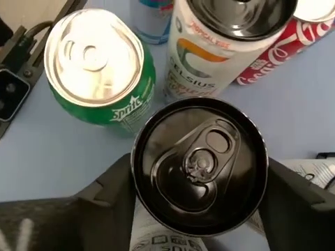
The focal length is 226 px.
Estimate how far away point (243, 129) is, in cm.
9.6
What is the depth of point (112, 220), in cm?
7.3
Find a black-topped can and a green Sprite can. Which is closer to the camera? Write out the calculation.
Black-topped can: pixel (200, 166), depth ≈ 9.0 cm
Green Sprite can: pixel (100, 65), depth ≈ 11.8 cm
Depths: 9.0 < 11.8
Answer: black-topped can
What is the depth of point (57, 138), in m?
0.229
